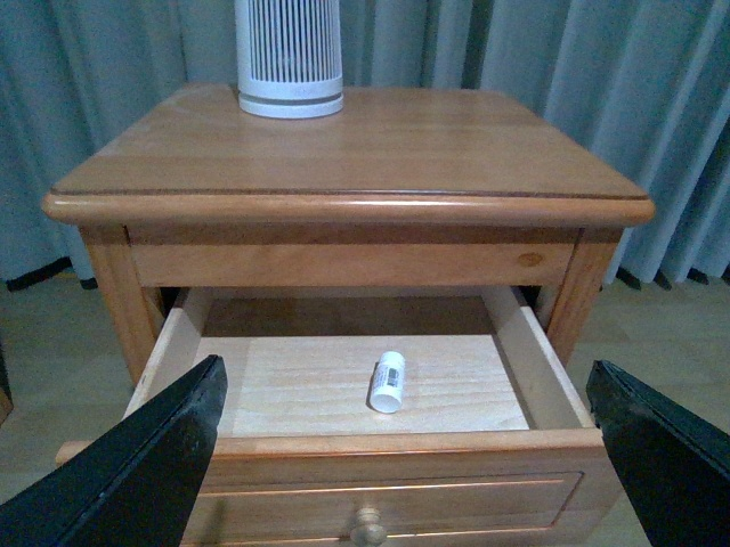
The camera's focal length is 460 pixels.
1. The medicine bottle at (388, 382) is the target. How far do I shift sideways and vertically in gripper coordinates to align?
right 0.6in; down 9.1in
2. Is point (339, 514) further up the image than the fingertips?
no
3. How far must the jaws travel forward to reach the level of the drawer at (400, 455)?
about 4.4in
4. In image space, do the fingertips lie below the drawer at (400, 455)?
no
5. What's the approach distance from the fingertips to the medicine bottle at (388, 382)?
about 9.8in
